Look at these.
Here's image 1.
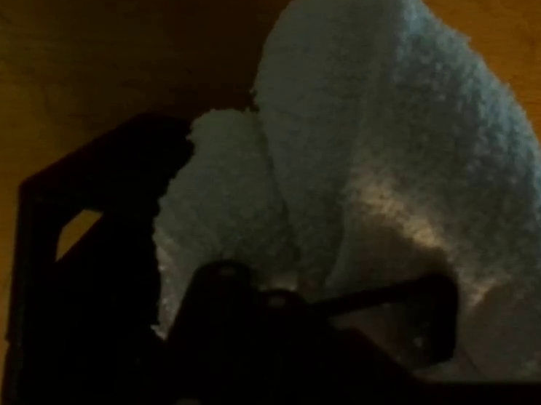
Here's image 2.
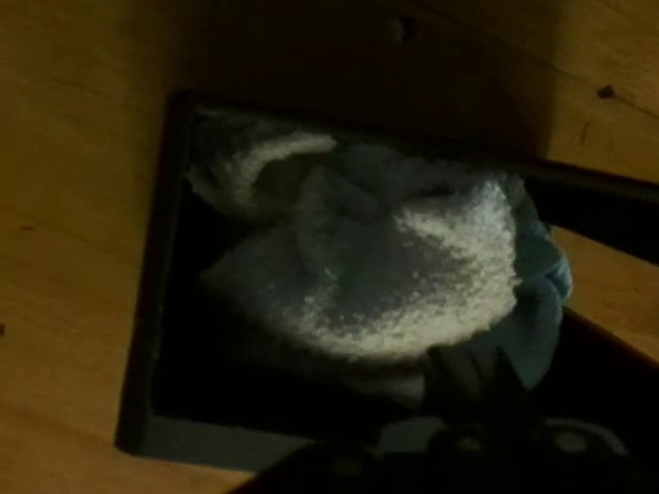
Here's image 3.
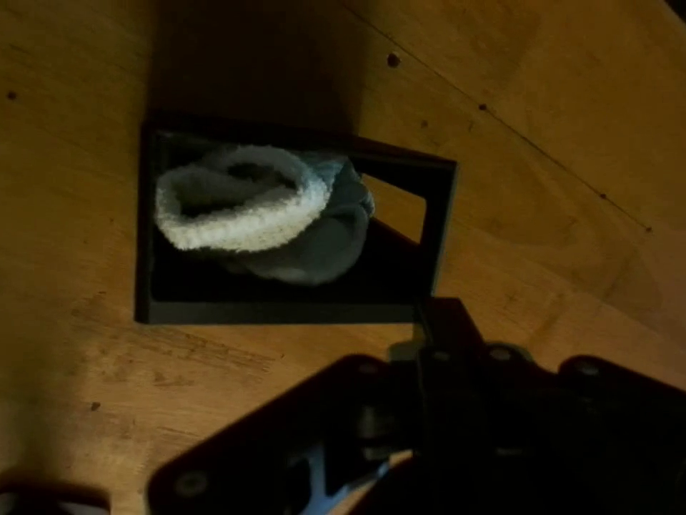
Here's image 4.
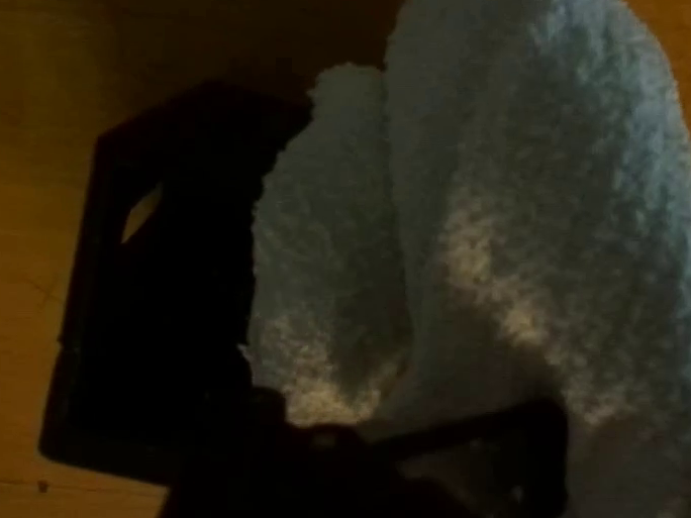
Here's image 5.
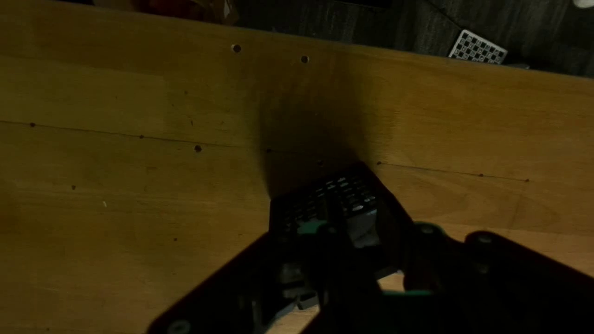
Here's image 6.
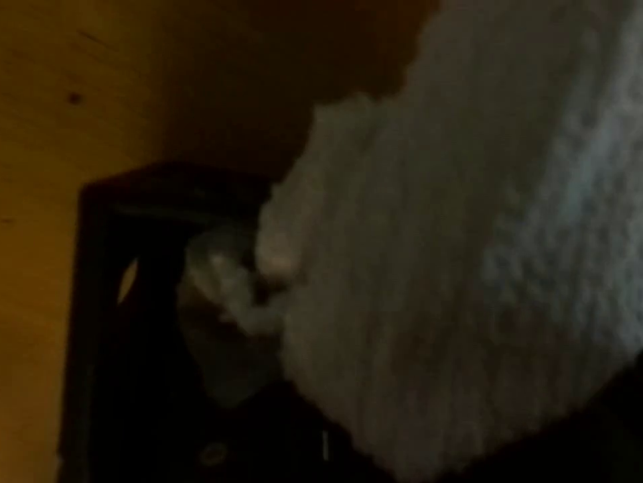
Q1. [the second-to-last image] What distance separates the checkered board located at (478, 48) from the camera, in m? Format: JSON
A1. {"answer_m": 1.252}

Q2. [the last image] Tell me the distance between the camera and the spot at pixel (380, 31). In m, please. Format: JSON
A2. {"answer_m": 0.217}

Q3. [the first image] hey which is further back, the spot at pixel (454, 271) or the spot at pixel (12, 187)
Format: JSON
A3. {"answer": "spot at pixel (12, 187)"}

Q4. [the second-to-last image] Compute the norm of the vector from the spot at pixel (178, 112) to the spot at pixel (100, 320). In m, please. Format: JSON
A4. {"answer_m": 0.337}

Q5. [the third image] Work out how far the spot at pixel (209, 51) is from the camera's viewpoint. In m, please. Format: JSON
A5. {"answer_m": 0.308}

